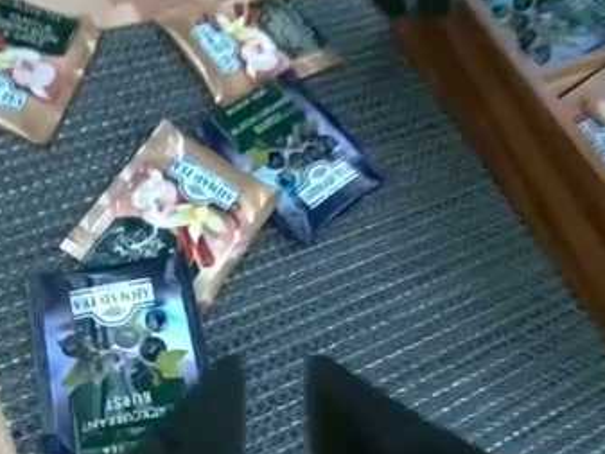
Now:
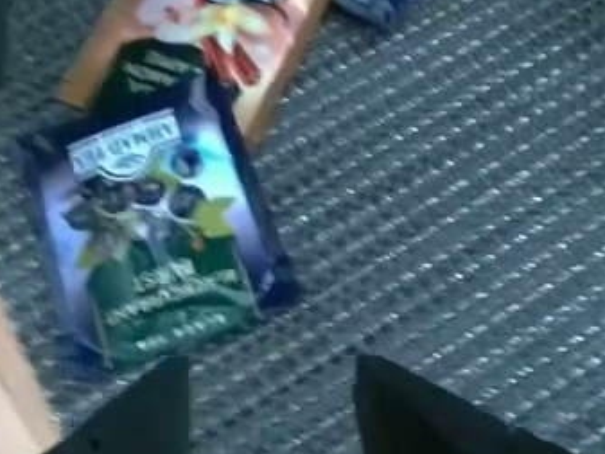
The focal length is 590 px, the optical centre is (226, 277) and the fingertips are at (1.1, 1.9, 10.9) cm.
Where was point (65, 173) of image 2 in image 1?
[64, 311]
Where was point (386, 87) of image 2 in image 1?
[298, 283]
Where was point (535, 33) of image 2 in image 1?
[398, 263]
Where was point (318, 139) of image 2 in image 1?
[247, 314]
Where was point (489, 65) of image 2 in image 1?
[366, 280]
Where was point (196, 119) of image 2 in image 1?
[166, 288]
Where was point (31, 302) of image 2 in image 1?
[24, 405]
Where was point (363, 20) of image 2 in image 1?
[289, 233]
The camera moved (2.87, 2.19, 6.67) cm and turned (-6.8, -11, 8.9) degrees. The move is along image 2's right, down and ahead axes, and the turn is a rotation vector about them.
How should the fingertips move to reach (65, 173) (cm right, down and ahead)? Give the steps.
Match in image 1: (64, 311)
Lens distortion: small
Without the rotation = (64, 311) rotated by (6.8, 11, -8.9) degrees = (182, 256)
Shift in x = 182 - 65 = 117 px
Pixels from centre = 182 - 226 = -44 px
Depth = (focal length * move right - pixels from centre * move ahead) / shift = (590 * 2.87 - (-44) * 6.67) / 117 = (1693.3 - (-293.48)) / 117 = 1986.78 / 117 = 17.0 cm
Right of the camera = (x - centre x) * depth / focal length = (65 - 226) * 17.0 / 590 = -4.6 cm
Down from the camera = (y - centre y) * depth / focal length = (173 - 277) * 17.0 / 590 = -3.0 cm
Offset = (right, down, depth) - fingertips = (-4.6, -3.0, 17.0) - (1.1, 1.9, 10.9) = (-5.7, -4.9, 6.1) cm
Would closing now pinch that exact spot? no
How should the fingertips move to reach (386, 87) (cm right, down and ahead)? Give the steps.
Match in image 1: (298, 283)
Lens distortion: small
Without the rotation = (298, 283) rotated by (6.8, 11, -8.9) degrees = (412, 191)
Shift in y = 191 - 87 = 104 px
Pixels from centre = 191 - 277 = -86 px
Depth = (focal length * move down - pixels from centre * move ahead) / shift = (590 * 2.19 - (-86) * 6.67) / 104 = (1292.1 - (-573.62)) / 104 = 1865.72 / 104 = 17.9 cm
Right of the camera = (x - centre x) * depth / focal length = (386 - 226) * 17.9 / 590 = 4.9 cm
Down from the camera = (y - centre y) * depth / focal length = (87 - 277) * 17.9 / 590 = -5.8 cm
Offset = (right, down, depth) - fingertips = (4.9, -5.8, 17.9) - (1.1, 1.9, 10.9) = (3.8, -7.7, 7.0) cm
Would closing now pinch that exact spot? no
